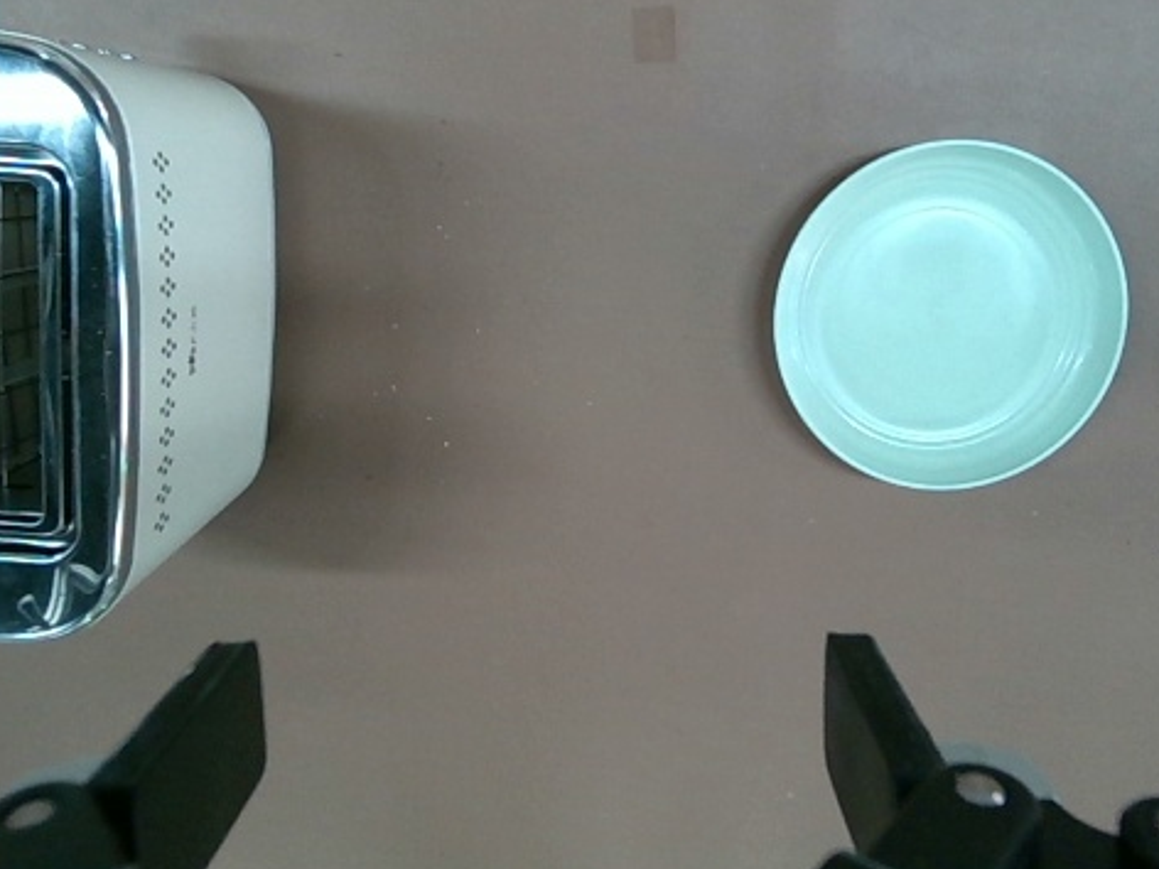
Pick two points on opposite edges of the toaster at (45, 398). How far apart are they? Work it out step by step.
Physical span ≈ 24.2 cm
Edge pixels: (45, 40), (45, 637)
Span in the image = 637 - 40 = 597 px
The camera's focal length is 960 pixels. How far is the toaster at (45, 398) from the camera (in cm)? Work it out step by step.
Distance from the camera = focal length · physical span / span in the image = 960 · 24.2 / 597 = 38.9 cm
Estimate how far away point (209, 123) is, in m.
0.449
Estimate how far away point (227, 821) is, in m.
0.137
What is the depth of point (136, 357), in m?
0.382
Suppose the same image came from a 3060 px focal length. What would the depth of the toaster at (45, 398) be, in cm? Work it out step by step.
Distance from the camera = focal length · physical span / span in the image = 3060 · 24.2 / 597 = 124.0 cm
